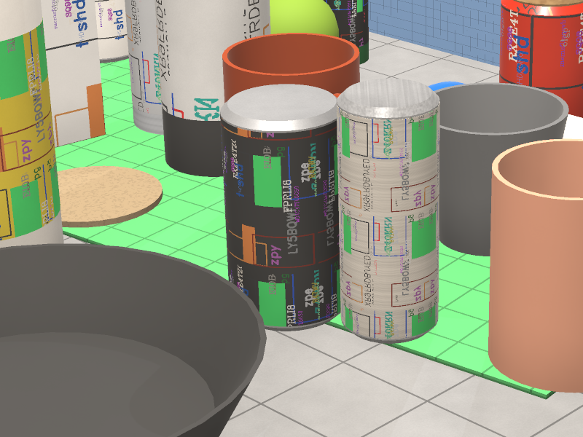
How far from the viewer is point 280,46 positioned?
103.5 cm

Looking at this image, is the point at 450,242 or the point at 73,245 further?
the point at 450,242

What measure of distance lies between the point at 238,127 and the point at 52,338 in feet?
0.516

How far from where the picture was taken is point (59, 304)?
89.8 centimetres

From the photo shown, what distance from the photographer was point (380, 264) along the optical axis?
852 mm

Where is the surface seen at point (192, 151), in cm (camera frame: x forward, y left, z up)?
(109.5, 6.6, 4.5)

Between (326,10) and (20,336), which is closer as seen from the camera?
(20,336)

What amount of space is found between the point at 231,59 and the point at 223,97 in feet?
0.223

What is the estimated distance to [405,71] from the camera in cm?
129.6

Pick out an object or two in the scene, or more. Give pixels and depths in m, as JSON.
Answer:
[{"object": "coaster", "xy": [106, 195], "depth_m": 1.064}]

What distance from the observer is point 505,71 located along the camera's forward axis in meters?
1.169

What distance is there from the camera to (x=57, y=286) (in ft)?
2.950

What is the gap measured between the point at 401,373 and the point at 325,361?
42 mm

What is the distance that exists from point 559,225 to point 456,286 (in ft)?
0.514

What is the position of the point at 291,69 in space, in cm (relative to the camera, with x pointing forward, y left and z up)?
(104.2, 0.0, 9.5)

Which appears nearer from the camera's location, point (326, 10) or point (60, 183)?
point (60, 183)

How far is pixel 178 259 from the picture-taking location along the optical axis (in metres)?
0.881

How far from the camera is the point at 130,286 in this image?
35.04 inches
